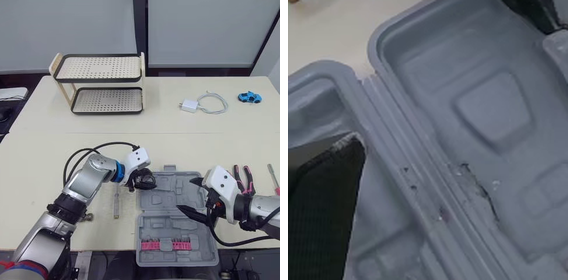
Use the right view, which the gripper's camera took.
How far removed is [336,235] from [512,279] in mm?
104

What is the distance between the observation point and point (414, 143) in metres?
0.209

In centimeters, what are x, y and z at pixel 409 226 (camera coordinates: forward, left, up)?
(21.2, 0.6, -3.2)

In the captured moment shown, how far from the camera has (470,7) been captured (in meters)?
0.240

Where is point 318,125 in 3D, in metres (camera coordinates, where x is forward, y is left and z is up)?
(0.236, 0.044, 0.006)

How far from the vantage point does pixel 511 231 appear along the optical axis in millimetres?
203

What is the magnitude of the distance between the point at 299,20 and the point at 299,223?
0.708 ft

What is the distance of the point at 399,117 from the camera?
0.215m

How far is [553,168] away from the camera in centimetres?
21.0

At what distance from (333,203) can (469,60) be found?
0.157 metres

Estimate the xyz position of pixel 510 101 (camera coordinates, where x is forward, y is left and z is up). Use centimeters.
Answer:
(22.1, -3.4, 1.5)

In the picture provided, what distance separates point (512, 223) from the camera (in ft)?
0.670

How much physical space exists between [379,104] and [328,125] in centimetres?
3.0

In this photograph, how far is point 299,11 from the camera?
0.910 ft

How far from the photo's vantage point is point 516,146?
0.216 meters

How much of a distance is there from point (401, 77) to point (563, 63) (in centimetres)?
6.8

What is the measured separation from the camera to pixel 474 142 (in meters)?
0.221

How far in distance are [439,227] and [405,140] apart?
0.036m
